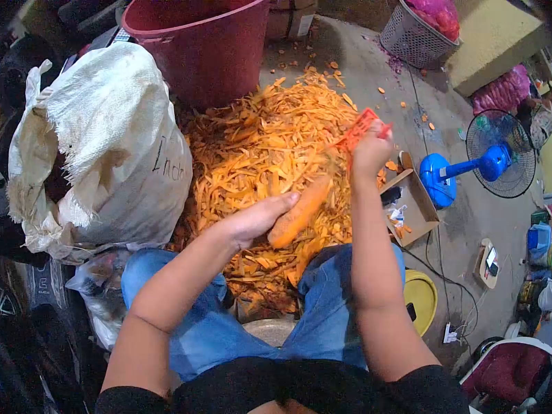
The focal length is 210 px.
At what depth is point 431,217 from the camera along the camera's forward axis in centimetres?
73.6

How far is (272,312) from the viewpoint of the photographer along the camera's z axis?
786 mm

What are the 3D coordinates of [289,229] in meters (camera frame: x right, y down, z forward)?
(0.018, 0.030, 0.276)

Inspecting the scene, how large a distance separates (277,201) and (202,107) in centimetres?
67.7

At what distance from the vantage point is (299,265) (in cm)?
67.8

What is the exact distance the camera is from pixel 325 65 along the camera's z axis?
0.902m

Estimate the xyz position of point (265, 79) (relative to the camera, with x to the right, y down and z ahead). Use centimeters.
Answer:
(-5.0, -59.2, 85.9)

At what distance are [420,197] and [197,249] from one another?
857 millimetres

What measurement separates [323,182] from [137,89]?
316 millimetres

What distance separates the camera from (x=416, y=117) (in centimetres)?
94.6

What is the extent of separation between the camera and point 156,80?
27.3 cm

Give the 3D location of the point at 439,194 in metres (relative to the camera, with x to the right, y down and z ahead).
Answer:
(0.829, -0.070, 0.844)

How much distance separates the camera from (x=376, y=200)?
0.986 feet

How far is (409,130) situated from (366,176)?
0.938m

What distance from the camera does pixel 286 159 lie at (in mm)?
585

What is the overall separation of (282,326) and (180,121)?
850mm

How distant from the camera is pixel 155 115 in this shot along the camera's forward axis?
0.984 ft

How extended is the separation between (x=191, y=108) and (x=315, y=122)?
0.506m
